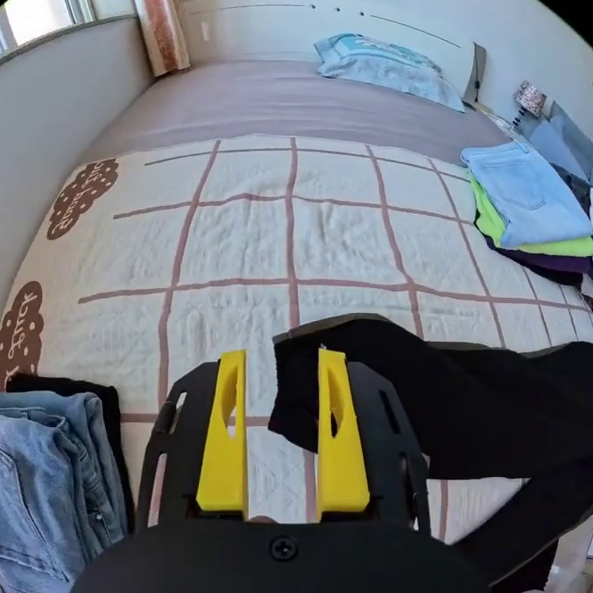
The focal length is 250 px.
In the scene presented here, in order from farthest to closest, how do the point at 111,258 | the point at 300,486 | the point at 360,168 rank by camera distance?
the point at 360,168, the point at 111,258, the point at 300,486

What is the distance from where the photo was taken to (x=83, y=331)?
36.6cm

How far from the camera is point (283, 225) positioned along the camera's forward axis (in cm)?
51.6

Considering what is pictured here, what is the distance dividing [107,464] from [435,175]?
1066 millimetres

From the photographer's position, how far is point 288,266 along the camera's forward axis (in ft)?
1.520

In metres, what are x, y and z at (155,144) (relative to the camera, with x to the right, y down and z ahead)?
(-0.447, -0.542, 0.700)

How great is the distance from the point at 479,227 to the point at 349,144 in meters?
0.452

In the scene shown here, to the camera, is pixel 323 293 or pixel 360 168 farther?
pixel 360 168

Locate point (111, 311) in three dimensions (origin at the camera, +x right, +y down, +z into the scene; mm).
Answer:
(-343, 11, 391)

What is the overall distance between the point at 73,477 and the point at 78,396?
11.5 cm

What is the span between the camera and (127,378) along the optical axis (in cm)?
33.6

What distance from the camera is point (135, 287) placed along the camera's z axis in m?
0.420

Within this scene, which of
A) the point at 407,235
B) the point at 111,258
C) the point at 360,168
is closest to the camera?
the point at 111,258

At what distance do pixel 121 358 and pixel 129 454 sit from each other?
0.162 meters

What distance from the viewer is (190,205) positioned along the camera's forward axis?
0.538m

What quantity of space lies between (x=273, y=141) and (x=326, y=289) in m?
0.542

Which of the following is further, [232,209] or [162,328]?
[232,209]

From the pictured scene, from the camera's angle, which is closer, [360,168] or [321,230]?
[321,230]

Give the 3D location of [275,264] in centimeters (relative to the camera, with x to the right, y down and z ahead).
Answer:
(-3.7, -6.0, 46.4)

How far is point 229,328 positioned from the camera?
1.292ft

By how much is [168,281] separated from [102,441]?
0.980 ft

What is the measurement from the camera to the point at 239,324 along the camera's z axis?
1.310ft

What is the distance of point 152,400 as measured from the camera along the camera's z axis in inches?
12.74
